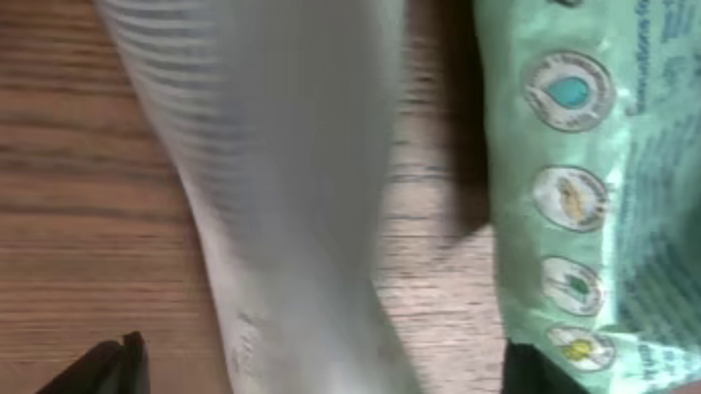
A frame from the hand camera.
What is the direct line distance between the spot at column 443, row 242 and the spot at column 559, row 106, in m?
0.056 metres

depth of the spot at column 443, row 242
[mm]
159 millimetres

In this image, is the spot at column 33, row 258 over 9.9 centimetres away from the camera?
yes

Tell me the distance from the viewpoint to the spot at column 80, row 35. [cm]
11.5 centimetres

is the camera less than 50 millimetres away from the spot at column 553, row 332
no

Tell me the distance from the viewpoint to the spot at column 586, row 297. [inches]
5.0 inches

